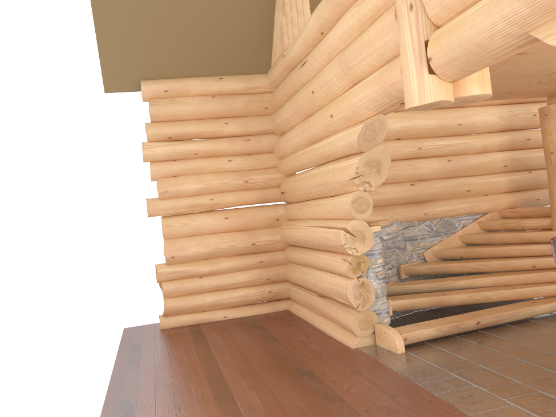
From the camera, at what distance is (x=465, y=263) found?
757 cm

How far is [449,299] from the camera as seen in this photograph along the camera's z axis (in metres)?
6.85

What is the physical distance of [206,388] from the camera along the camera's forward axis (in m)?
5.53

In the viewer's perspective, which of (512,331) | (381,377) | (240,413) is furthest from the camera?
(512,331)

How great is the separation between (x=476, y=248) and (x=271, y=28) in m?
5.06

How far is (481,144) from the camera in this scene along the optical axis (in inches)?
327

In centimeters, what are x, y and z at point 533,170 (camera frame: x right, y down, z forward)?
(433, -65, 860)

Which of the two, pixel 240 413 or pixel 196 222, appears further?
pixel 196 222

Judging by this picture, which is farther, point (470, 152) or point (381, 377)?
point (470, 152)

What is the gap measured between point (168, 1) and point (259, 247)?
4.42m

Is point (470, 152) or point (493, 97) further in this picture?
point (470, 152)

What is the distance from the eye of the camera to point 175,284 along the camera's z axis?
8916 millimetres

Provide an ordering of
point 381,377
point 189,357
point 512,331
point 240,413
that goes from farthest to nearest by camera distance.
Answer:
point 189,357, point 512,331, point 381,377, point 240,413

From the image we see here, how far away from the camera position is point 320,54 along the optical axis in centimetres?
666

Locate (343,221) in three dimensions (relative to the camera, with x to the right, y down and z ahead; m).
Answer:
(0.86, 0.17, 6.65)

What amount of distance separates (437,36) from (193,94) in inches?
228

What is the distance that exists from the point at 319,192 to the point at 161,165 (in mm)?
3072

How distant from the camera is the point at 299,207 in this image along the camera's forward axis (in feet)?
28.1

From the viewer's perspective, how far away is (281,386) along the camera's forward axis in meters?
5.32

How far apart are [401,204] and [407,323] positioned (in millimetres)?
1882

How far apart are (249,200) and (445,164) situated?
3467 mm

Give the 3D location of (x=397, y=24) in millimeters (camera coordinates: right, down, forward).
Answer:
(1045, -1602, 4424)

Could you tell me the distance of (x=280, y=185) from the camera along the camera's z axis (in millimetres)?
9373
